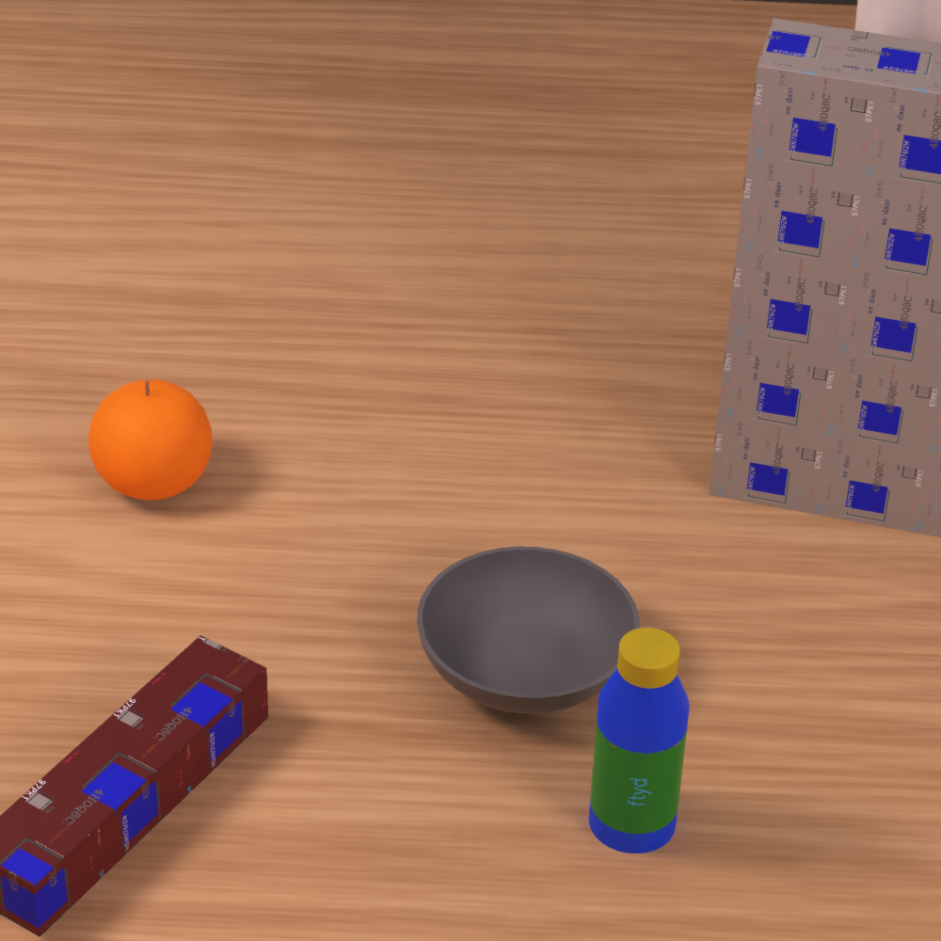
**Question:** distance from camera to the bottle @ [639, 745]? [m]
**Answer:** 1.27 m, roughly.

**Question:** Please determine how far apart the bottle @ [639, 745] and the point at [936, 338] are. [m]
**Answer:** Best guess: 0.32 m.

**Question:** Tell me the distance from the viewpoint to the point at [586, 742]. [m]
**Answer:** Close to 1.38 m.

